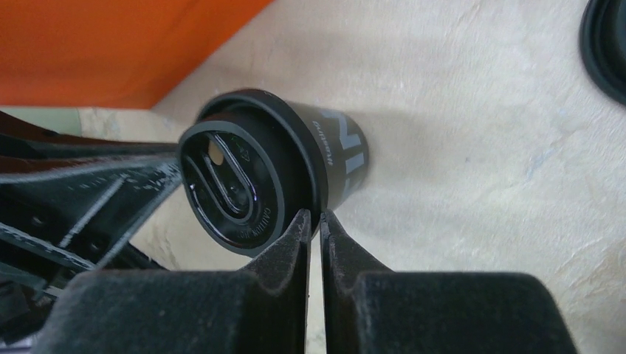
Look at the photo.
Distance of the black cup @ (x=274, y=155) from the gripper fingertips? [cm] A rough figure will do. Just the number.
3
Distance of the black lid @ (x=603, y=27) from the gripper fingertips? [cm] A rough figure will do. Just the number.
16
